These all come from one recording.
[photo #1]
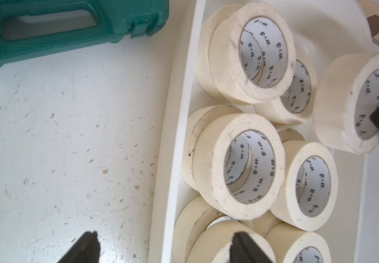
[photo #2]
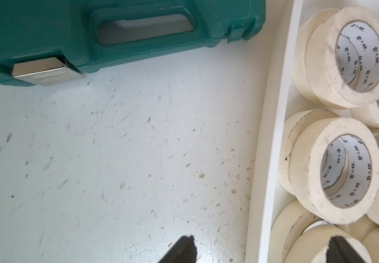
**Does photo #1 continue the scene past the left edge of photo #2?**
No.

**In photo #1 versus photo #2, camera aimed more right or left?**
Right.

